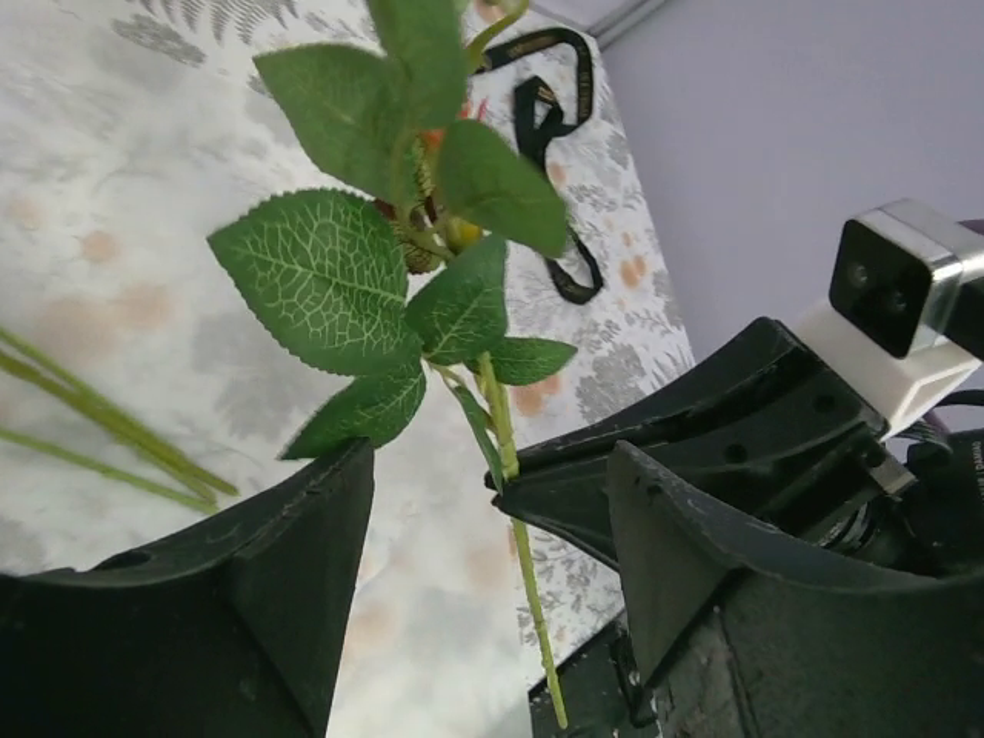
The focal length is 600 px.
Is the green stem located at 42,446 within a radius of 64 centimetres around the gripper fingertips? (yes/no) yes
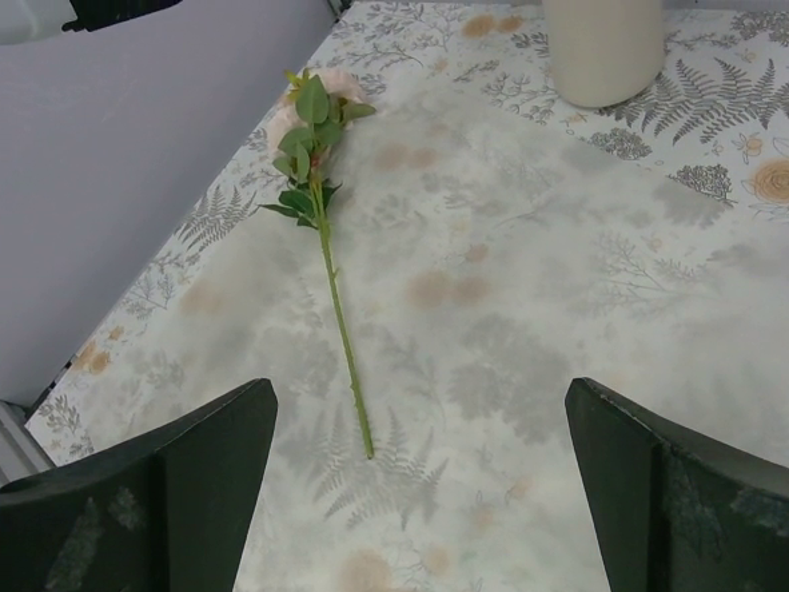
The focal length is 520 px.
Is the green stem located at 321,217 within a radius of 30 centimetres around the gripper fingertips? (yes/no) no
